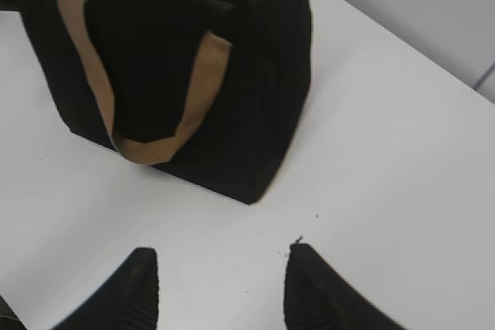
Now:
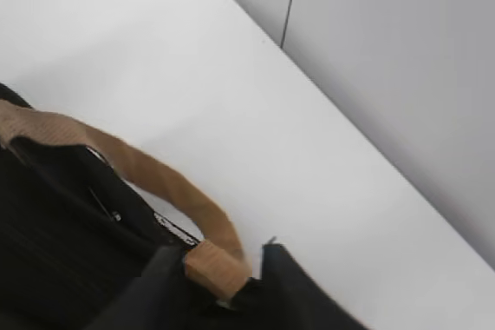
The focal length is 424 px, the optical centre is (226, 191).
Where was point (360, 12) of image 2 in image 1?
out of view
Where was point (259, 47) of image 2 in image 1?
out of view
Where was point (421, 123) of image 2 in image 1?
out of view
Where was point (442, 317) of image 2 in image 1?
[407, 84]
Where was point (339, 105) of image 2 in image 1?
out of view
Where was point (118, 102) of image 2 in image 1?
out of view
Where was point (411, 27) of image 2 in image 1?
out of view
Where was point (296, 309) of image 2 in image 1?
on the gripper
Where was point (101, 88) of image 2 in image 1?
out of view
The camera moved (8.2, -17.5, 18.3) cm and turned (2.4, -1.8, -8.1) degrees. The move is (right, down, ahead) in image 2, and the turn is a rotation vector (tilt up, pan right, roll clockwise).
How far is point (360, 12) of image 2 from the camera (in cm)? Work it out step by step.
Same point in image 1: out of view, so can't triangulate
Depth by eye ≈ 37.2 cm
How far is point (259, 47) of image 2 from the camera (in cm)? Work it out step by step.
Same point in image 1: out of view, so can't triangulate
Depth by eye ≈ 44.8 cm
